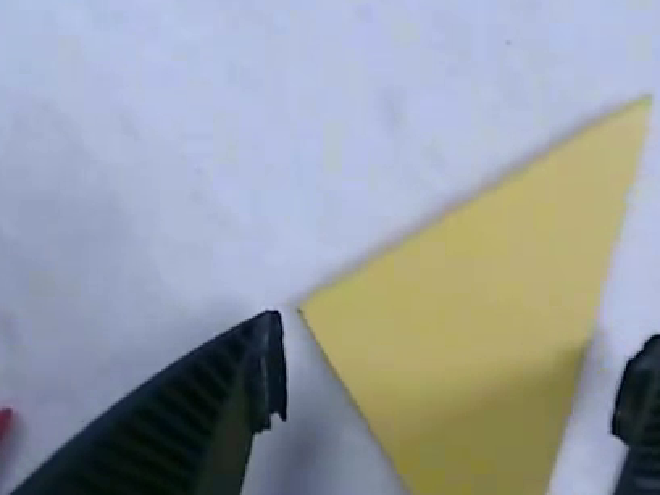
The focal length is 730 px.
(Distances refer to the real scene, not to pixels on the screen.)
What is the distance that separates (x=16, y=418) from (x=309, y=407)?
0.218ft

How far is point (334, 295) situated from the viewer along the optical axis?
0.472 ft

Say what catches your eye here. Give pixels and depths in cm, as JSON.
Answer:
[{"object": "yellow triangle", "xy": [484, 313], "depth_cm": 13.8}]

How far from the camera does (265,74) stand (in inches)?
5.48

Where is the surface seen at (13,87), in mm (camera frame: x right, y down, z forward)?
(-66, -33, 151)

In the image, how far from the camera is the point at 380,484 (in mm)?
149

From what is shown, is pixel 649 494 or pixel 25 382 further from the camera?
pixel 25 382

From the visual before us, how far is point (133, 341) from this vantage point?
0.154 m

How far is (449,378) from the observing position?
0.142 m

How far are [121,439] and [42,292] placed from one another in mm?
72

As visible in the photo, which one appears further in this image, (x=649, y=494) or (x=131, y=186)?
(x=131, y=186)

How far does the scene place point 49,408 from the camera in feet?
0.529

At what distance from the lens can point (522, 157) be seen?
13.2 centimetres

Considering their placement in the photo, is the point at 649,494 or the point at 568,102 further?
the point at 568,102

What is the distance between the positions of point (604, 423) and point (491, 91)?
65mm

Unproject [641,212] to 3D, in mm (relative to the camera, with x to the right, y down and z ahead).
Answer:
(55, -6, 129)

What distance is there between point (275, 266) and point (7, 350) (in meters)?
0.065

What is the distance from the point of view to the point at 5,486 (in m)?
0.168
